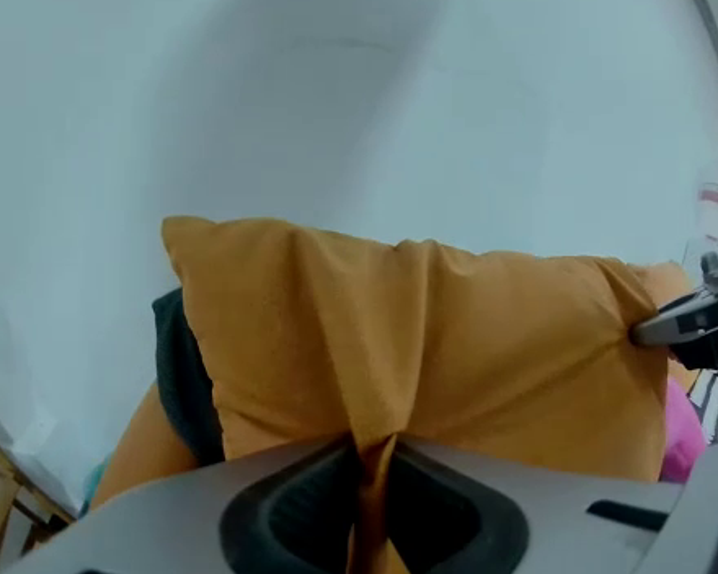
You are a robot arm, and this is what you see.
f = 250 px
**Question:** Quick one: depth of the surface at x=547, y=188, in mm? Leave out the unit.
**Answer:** 374

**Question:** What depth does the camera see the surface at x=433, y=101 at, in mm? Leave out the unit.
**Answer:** 289

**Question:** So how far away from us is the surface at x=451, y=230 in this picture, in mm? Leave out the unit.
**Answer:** 357

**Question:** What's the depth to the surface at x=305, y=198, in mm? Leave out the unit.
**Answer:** 297

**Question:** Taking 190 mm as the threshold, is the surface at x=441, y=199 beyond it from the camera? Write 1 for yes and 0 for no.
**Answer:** 1

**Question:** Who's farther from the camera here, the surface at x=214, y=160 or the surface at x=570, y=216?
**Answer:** surface at x=570, y=216

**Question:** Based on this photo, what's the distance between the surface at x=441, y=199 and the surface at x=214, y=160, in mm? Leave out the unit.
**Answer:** 298

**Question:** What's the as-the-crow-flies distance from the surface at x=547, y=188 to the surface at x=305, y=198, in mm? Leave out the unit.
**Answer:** 418

